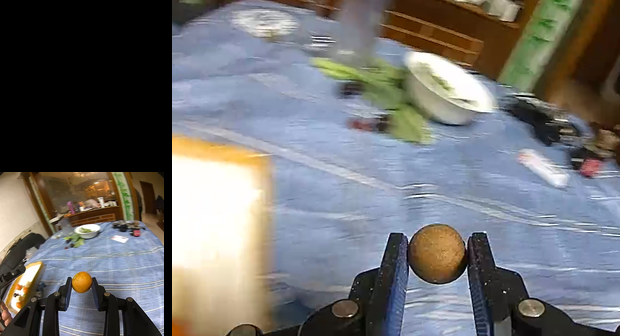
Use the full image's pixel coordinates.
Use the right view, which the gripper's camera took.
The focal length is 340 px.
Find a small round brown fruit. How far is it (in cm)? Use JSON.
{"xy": [438, 253], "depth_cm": 11.0}
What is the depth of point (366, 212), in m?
0.31
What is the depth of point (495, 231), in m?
0.36
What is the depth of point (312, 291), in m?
0.22
